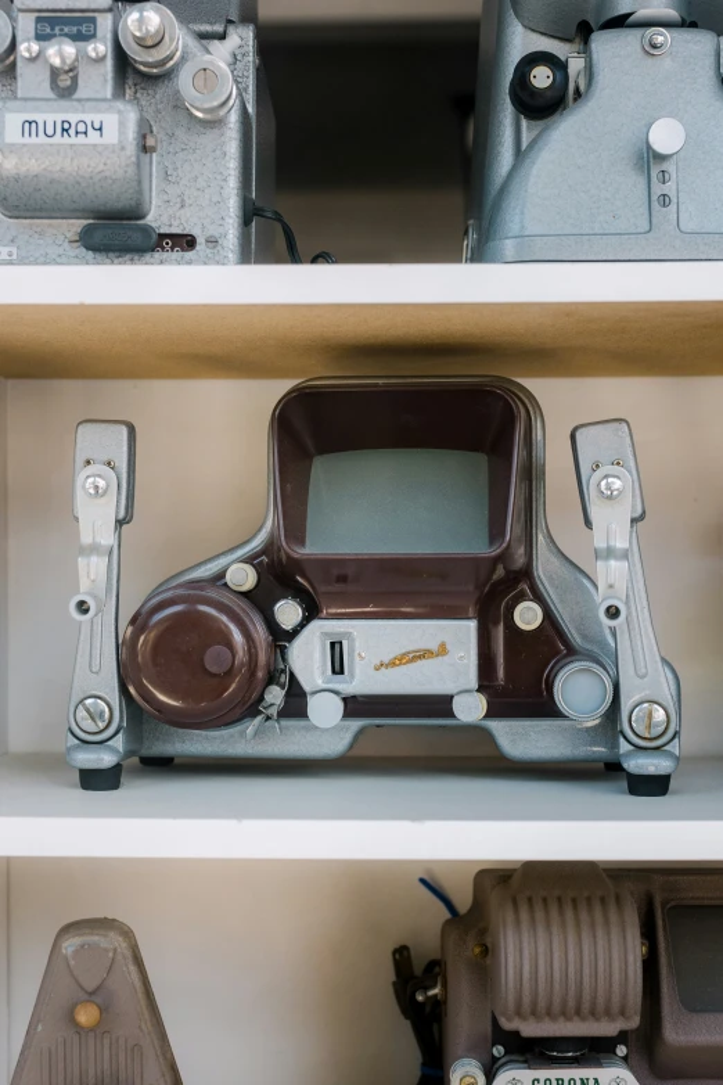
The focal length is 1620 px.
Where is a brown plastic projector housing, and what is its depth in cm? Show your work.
Pixel: (366, 572)
Endpoints: (129, 689), (540, 464)
Size in the image = sqrt((540 - 129)^2 + (689 - 464)^2) = 469 px
Physical size ≈ 22.1 cm
Depth = focal length * physical size / size in the image = 1620 * 22.1 / 469 = 76.3 cm
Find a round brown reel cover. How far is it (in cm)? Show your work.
Pixel: (197, 656)
Endpoints: (121, 664), (273, 649)
Size in the image = sqrt((273 - 121)^2 + (664 - 649)^2) = 153 px
Physical size ≈ 7.0 cm
Depth = focal length * physical size / size in the image = 1620 * 7.0 / 153 = 74.1 cm
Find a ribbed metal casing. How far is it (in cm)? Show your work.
Pixel: (565, 952)
Endpoints: (545, 863), (583, 1035)
Size in the image = sqrt((583 - 545)^2 + (1035 - 863)^2) = 176 px
Physical size ≈ 8.0 cm
Depth = focal length * physical size / size in the image = 1620 * 8.0 / 176 = 73.6 cm
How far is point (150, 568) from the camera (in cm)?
91.3
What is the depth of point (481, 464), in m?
0.79
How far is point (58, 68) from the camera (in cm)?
70.9
